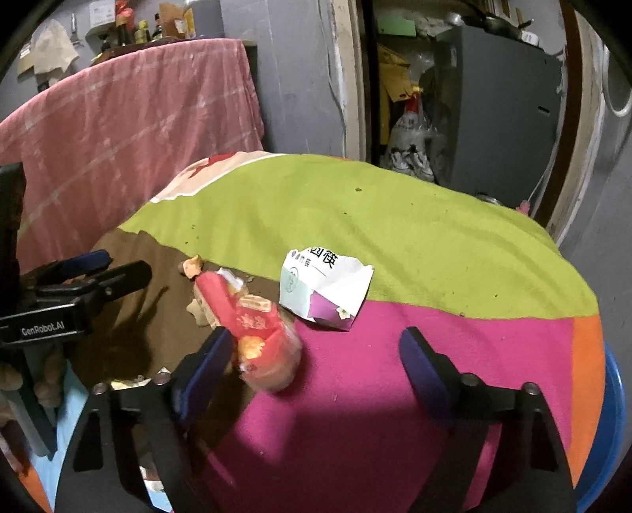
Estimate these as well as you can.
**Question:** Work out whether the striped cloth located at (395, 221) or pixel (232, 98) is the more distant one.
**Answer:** Pixel (232, 98).

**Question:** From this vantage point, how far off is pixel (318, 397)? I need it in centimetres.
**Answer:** 9.8 cm.

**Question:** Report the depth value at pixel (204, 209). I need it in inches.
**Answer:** 8.9 in.

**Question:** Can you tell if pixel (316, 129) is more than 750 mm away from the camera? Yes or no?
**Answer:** No.

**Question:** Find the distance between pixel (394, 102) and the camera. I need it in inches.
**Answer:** 45.6 in.

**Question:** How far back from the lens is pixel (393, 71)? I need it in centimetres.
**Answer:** 100.9 cm.

